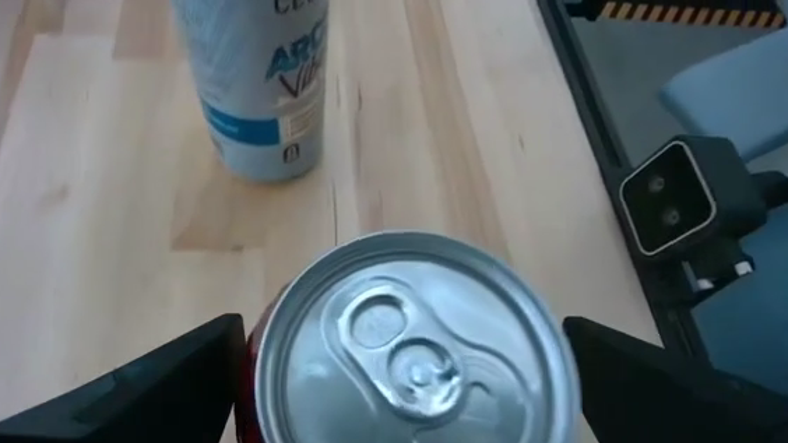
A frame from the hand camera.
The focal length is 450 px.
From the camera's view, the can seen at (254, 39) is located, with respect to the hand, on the left.
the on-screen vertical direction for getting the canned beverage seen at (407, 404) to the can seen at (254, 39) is up
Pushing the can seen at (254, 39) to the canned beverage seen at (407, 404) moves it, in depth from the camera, closer
